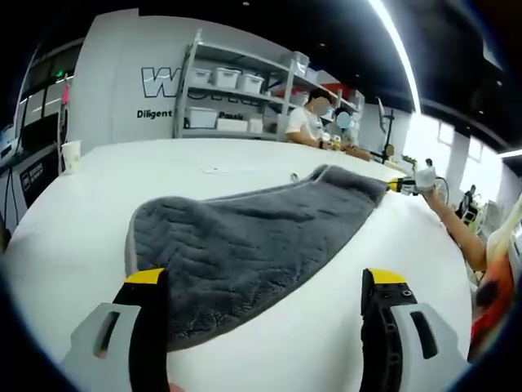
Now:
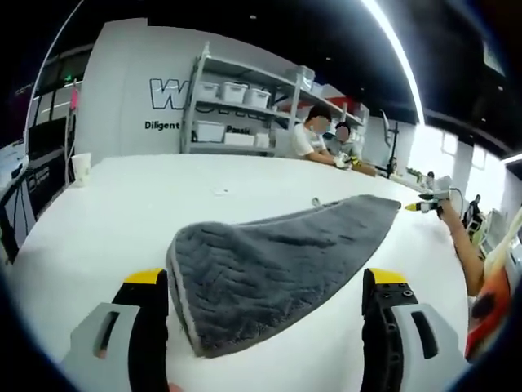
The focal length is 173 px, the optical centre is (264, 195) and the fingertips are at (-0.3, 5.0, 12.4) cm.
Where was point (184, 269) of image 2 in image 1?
[140, 247]
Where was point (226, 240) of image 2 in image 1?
[187, 214]
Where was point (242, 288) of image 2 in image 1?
[201, 268]
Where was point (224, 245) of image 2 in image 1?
[185, 220]
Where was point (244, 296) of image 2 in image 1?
[202, 278]
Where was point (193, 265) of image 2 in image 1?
[150, 242]
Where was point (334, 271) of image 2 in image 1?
[313, 248]
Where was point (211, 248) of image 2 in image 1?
[171, 224]
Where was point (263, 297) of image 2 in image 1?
[224, 279]
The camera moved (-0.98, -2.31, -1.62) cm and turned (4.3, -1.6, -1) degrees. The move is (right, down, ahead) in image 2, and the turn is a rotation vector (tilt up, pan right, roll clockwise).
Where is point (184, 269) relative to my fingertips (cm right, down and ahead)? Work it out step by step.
Match in image 1: (140, 247)
Lens distortion: too large to triangulate
Estimated depth ≈ 15.6 cm
Right of the camera ≈ -8.4 cm
Down from the camera ≈ 7.7 cm
Offset = (right, down, depth) - fingertips = (-8.4, 7.7, 15.6) - (-0.3, 5.0, 12.4) = (-8.1, 2.7, 3.2) cm
Between the fingers? no
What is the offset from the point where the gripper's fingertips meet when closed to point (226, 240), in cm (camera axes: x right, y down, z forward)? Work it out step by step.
Match in image 1: (187, 214)
Lens distortion: too large to triangulate
Estimated depth ≈ 21.6 cm
Right of the camera ≈ -5.0 cm
Down from the camera ≈ 5.8 cm
Offset = (right, down, depth) - fingertips = (-5.0, 5.8, 21.6) - (-0.3, 5.0, 12.4) = (-4.7, 0.8, 9.2) cm
Between the fingers? no
